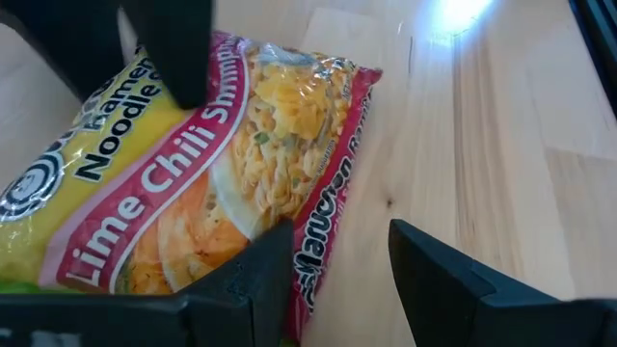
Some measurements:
- closest to cam between the spot at pixel (467, 140) and the spot at pixel (162, 48)?
- the spot at pixel (162, 48)
- Could you estimate how far the spot at pixel (453, 301) is from the camera in millimetres? Say it as you would aloud.
- sixty-six millimetres
- Estimate depth: the spot at pixel (540, 253). Give it in millimetres. Say it as you would aloud.
- one hundred thirty-two millimetres
- Does the spot at pixel (281, 114) or the spot at pixel (61, 52) sit farther from the camera?
- the spot at pixel (61, 52)
- camera to the spot at pixel (90, 113) distance pls
Give it in millimetres. Say it as you would aloud.
- one hundred six millimetres
- How much distance lies between the spot at pixel (90, 113) and the spot at pixel (61, 52), point to point in millimetres? Say it as you would aloud.
- fifty-five millimetres
- Give me the direct distance from the spot at pixel (453, 301) to the spot at pixel (540, 253). Give it in millimetres. Say it as you would aloud.
- ninety-five millimetres
